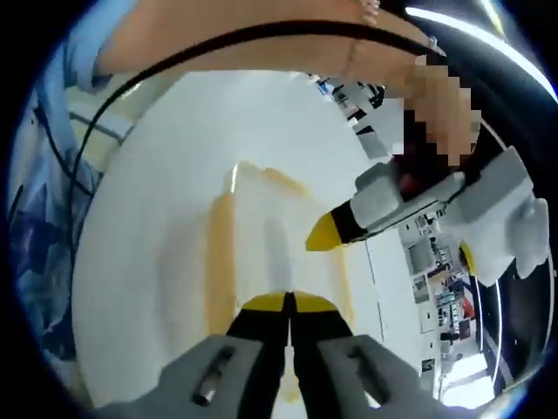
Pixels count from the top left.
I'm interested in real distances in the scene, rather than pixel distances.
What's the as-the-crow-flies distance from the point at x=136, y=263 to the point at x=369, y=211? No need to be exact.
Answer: Approximately 19 centimeters
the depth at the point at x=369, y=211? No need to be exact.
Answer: Approximately 11 centimeters
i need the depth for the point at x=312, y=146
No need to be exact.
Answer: Approximately 51 centimeters
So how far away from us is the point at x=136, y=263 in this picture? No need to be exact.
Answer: Approximately 11 centimeters
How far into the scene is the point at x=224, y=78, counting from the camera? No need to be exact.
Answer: Approximately 34 centimeters
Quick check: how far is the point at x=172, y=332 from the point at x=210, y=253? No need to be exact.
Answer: Approximately 9 centimeters
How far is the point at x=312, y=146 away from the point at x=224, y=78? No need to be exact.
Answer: Approximately 32 centimeters
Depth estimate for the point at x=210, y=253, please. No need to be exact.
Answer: Approximately 17 centimeters
